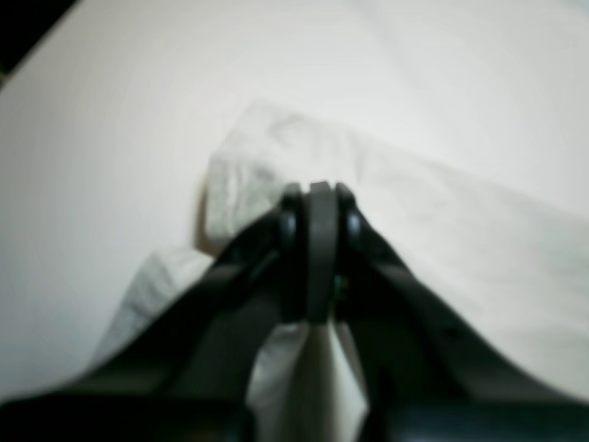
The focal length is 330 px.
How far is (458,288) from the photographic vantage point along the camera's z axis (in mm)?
187

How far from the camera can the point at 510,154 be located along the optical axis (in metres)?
0.22

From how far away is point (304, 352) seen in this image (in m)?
0.17

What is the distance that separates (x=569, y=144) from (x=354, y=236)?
22.3cm

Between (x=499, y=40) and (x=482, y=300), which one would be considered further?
(x=499, y=40)

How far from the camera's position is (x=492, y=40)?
0.26 m

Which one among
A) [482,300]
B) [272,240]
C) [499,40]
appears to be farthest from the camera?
[499,40]

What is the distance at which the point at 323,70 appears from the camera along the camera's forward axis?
0.24m

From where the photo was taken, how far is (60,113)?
0.758ft

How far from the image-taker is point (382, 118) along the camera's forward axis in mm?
230

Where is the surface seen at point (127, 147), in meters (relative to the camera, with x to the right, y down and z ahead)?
(-0.108, -0.048, 0.221)

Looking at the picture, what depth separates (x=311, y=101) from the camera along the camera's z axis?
0.23m

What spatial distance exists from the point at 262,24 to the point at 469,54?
161mm

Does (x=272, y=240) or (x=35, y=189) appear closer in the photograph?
(x=272, y=240)

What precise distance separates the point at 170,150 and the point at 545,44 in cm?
29.7

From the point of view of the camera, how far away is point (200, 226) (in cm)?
20.1

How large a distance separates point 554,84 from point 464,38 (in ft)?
0.25

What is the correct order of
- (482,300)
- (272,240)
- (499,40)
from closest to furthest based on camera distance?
(272,240)
(482,300)
(499,40)

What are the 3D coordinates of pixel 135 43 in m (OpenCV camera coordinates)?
(-0.116, -0.130, 0.250)

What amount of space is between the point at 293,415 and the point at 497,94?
0.826 ft

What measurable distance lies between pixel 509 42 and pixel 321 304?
10.94 inches

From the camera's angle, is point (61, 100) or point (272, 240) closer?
point (272, 240)

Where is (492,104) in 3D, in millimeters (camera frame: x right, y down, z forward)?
(144, -85, 235)
